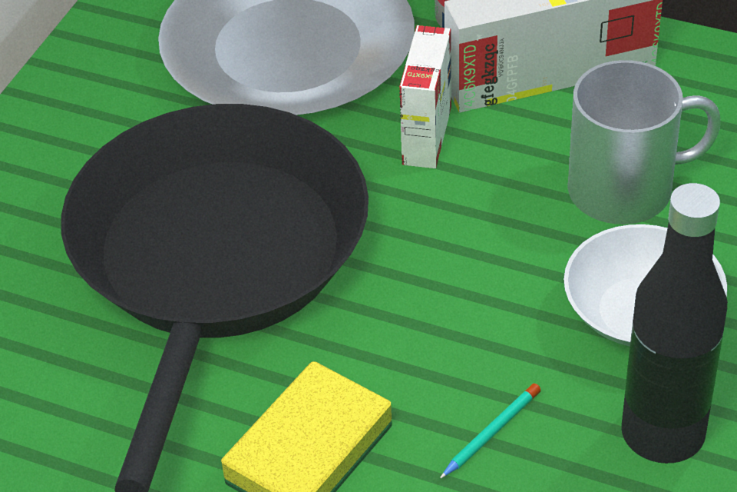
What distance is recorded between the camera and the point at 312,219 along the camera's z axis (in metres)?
1.39

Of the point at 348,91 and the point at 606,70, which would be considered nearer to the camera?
the point at 606,70

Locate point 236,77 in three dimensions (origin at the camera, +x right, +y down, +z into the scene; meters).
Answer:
(-0.116, -0.148, 1.510)

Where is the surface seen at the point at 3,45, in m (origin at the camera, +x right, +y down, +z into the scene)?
(-0.360, -0.197, 1.698)

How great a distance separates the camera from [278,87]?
4.916ft

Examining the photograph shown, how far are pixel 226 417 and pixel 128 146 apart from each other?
0.27 metres

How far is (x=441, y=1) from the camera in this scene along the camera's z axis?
1522mm

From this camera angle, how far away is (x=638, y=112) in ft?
4.56

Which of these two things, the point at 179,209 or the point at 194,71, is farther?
the point at 194,71

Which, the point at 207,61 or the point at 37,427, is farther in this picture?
the point at 207,61

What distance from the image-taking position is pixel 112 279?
53.10 inches

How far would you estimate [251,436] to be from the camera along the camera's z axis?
47.55 inches

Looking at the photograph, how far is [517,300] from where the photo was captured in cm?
132.2

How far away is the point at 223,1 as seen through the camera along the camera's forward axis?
5.164ft

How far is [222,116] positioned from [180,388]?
297 millimetres

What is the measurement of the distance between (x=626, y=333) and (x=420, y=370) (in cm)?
15.8

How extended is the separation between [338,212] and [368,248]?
3.9 cm
